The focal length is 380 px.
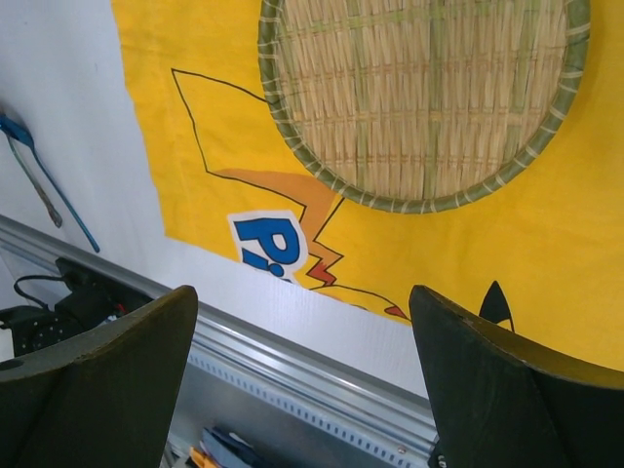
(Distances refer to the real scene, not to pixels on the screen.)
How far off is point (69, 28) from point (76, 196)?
0.718ft

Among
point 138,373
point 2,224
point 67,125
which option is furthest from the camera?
point 2,224

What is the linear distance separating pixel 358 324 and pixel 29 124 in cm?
44.1

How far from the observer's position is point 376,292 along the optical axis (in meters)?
0.336

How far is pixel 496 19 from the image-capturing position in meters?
0.186

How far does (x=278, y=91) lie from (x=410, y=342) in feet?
0.812

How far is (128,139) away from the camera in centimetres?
37.8

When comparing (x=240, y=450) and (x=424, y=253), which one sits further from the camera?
(x=240, y=450)

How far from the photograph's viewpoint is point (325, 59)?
0.776 feet

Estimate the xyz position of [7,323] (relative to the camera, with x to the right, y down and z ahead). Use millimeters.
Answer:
(-371, 105, 460)

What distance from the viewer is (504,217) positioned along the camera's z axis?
0.808ft

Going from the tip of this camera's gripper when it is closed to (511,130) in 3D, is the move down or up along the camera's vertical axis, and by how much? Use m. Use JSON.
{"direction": "up", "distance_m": 0.078}

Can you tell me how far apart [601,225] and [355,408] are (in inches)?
13.30

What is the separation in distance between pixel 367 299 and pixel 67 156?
1.251 ft

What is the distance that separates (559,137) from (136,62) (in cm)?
31.6

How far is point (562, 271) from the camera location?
249 millimetres

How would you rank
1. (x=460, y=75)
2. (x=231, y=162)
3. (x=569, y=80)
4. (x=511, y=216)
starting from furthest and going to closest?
(x=231, y=162), (x=511, y=216), (x=460, y=75), (x=569, y=80)

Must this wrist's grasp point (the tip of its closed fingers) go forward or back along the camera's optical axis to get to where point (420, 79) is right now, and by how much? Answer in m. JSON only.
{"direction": "forward", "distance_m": 0.071}

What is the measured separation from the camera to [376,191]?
0.858ft

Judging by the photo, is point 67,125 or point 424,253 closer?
point 424,253

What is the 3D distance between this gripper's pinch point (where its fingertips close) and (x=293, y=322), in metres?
0.281

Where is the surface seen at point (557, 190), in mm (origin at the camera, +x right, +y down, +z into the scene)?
(145, -28, 223)

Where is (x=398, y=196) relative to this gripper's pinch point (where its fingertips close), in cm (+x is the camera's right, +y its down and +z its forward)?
(6.2, -4.7, 10.7)

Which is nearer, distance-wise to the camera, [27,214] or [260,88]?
[260,88]

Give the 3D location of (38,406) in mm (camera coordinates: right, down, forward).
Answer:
(-44, 27, 61)

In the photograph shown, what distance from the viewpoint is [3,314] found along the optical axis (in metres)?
0.486

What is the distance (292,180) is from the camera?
310 mm
